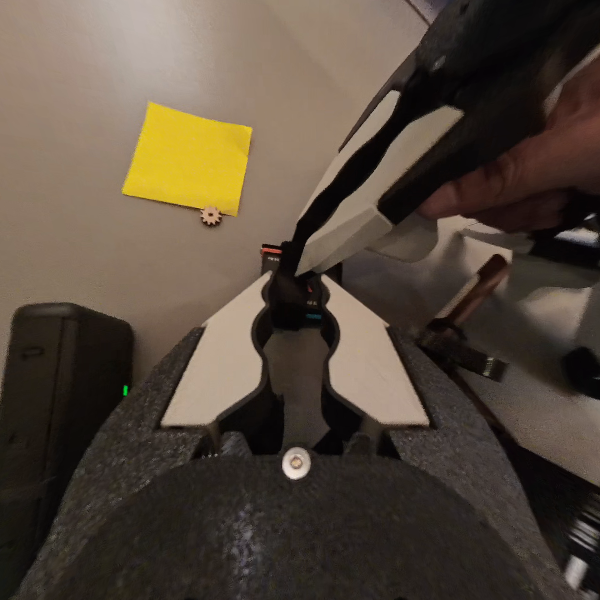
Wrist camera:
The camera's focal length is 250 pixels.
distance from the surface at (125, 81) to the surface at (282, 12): 16.9 centimetres
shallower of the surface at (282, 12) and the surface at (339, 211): the surface at (339, 211)
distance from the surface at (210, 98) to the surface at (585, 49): 22.3 centimetres
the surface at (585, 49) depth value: 7.0 centimetres
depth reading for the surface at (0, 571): 7.8 centimetres
